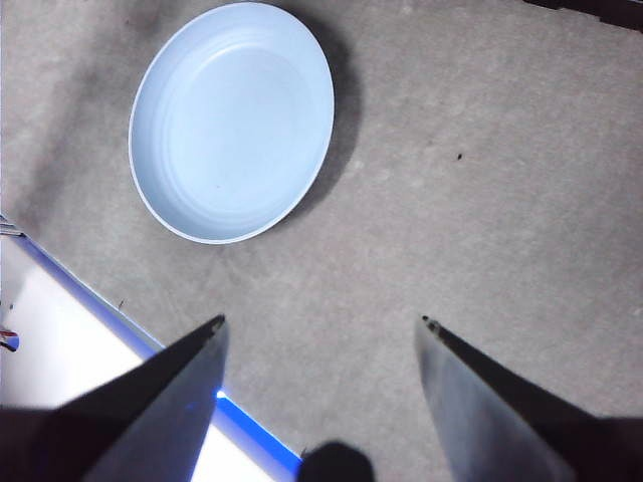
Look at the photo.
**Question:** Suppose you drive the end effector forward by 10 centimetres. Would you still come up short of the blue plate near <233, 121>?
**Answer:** Yes

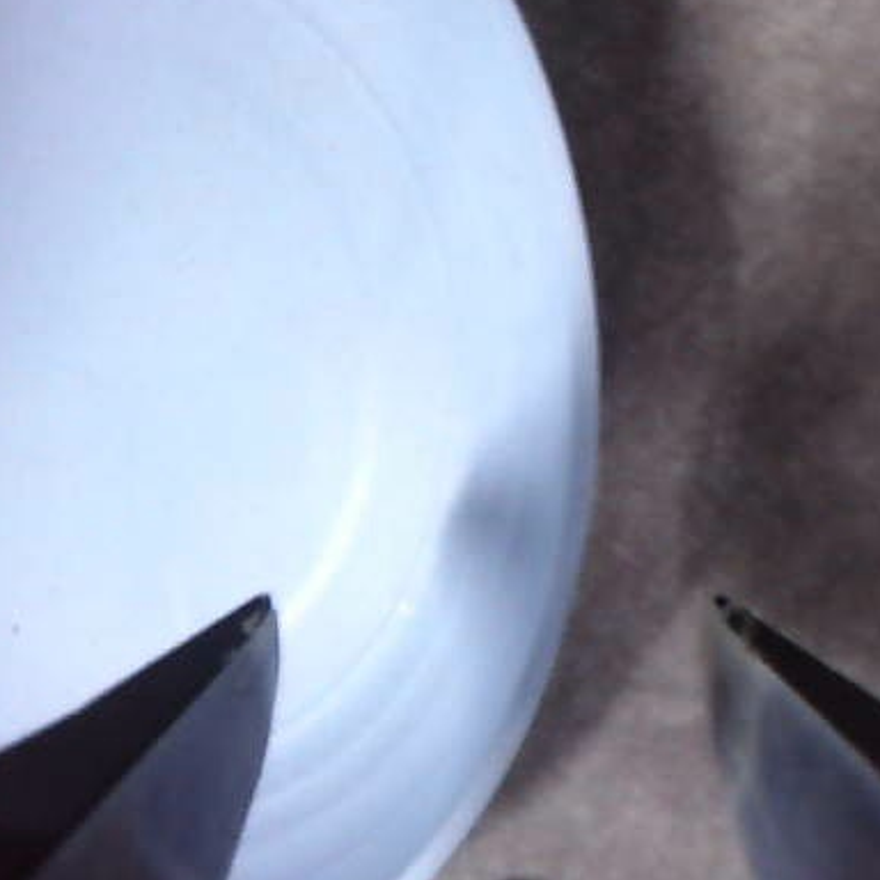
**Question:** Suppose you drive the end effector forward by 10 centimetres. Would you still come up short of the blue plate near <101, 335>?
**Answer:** No

